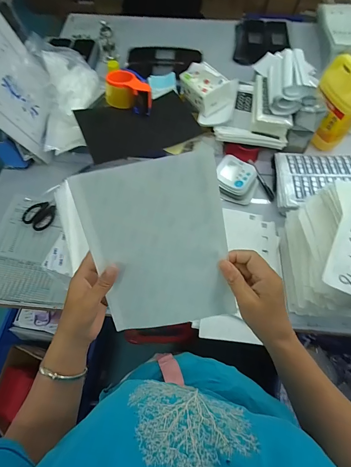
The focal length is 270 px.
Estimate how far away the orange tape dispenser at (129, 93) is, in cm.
77.9
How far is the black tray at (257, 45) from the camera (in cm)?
107.2
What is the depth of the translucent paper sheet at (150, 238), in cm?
35.2
